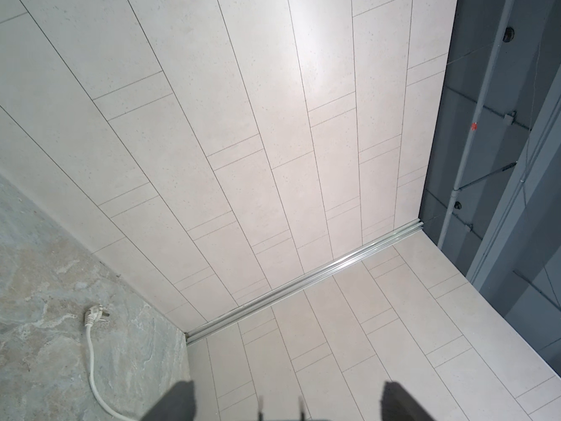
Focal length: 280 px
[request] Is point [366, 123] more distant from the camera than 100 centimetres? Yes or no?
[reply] No
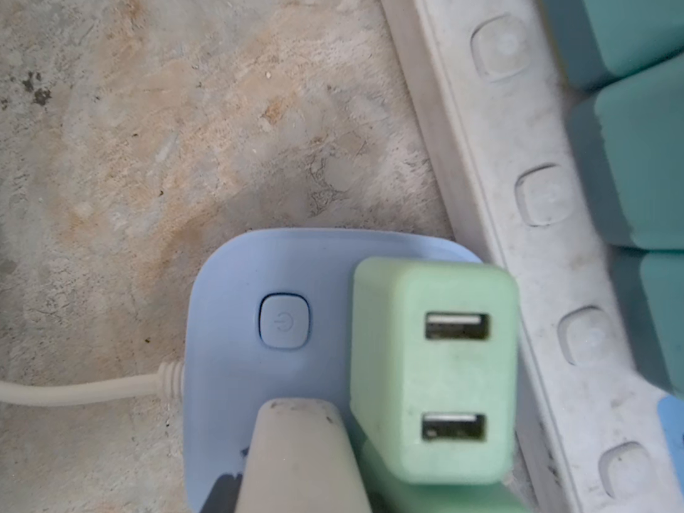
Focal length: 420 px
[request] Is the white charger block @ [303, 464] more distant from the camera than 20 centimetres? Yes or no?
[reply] No
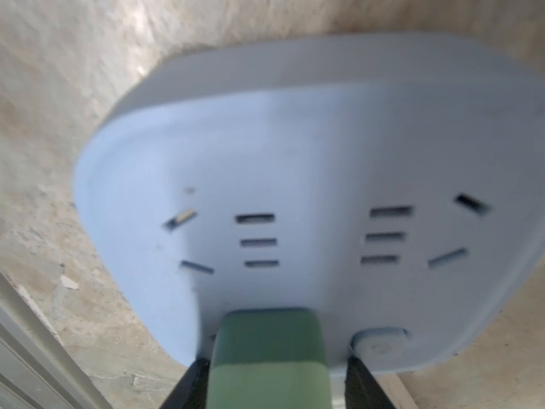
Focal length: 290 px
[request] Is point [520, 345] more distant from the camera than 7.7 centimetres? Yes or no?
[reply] Yes
